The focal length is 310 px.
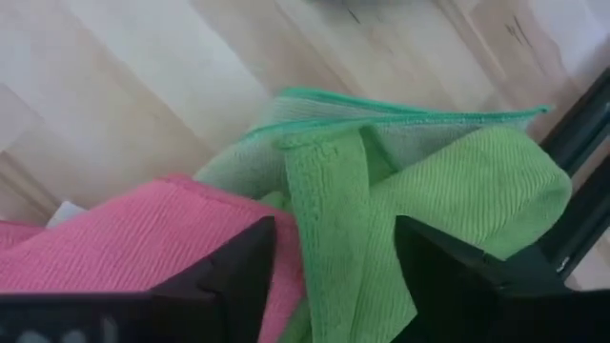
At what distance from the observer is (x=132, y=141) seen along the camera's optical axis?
5.86 inches

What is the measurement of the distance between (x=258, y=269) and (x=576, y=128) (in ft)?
0.78

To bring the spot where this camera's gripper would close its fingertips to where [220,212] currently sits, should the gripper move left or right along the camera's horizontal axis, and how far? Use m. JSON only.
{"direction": "left", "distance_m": 0.042}

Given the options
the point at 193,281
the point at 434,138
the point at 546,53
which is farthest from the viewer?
the point at 546,53

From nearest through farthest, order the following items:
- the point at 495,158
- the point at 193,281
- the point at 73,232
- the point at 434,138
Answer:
the point at 193,281 → the point at 73,232 → the point at 495,158 → the point at 434,138

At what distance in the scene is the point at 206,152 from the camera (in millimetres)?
159

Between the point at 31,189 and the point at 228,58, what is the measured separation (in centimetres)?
10.9

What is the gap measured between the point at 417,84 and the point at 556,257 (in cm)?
15.4

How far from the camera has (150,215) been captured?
112mm

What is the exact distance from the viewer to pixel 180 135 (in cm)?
15.4

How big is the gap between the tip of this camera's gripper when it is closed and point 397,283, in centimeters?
4.5

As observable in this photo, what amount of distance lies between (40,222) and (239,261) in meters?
0.13

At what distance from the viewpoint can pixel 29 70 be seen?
5.34 inches

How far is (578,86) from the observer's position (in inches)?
8.68

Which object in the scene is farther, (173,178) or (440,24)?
(440,24)

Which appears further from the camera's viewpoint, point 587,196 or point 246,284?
point 587,196

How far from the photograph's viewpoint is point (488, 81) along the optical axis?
200 mm

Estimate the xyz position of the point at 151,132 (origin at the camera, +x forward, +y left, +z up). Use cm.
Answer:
(15.1, 7.6, 2.0)

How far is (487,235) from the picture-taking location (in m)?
0.13

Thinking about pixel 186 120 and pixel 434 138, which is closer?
pixel 186 120

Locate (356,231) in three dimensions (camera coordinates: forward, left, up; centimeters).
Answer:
(12.5, -2.1, -2.4)

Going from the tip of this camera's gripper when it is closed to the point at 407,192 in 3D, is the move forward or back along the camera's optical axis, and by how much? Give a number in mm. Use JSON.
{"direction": "forward", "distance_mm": 33}

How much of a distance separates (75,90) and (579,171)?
0.32 m

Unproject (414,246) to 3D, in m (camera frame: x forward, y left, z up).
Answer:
(0.091, -0.032, -0.022)

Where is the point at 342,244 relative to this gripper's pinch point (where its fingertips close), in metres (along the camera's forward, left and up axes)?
(0.010, -0.004, -0.009)

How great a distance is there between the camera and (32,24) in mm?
134

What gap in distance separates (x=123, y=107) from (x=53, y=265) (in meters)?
0.08
